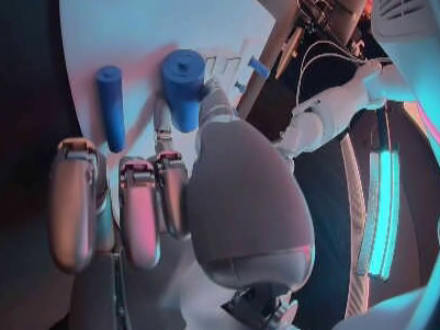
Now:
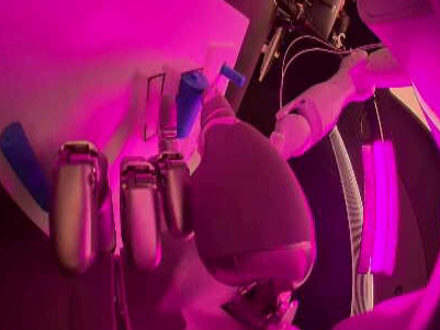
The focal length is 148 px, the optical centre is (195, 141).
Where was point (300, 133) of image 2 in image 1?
[313, 131]
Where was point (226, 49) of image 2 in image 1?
[255, 44]
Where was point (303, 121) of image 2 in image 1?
[317, 120]
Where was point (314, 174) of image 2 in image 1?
[322, 178]
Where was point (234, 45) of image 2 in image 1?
[261, 41]
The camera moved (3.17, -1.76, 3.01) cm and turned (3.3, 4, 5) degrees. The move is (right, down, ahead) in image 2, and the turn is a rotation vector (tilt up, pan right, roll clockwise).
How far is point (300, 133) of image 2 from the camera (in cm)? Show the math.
Match in image 1: (313, 131)
Lens distortion: too large to triangulate
Depth ≈ 30.0 cm
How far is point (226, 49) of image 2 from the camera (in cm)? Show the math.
Match in image 1: (255, 44)
Lens distortion: too large to triangulate
Depth ≈ 23.8 cm
